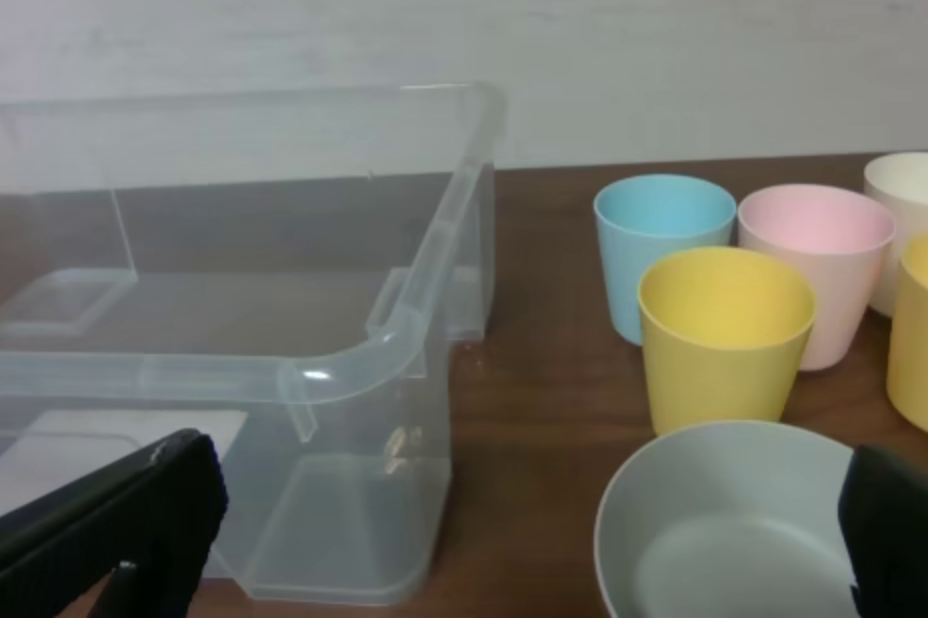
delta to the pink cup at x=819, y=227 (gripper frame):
16.2 cm to the right, then 6.3 cm down, then 26.1 cm forward
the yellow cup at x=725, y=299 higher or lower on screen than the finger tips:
higher
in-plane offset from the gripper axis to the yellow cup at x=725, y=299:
9.6 cm to the right, then 7.8 cm down
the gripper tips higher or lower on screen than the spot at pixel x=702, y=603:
higher
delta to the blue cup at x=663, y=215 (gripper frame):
8.1 cm to the right, then 6.6 cm down, then 28.7 cm forward
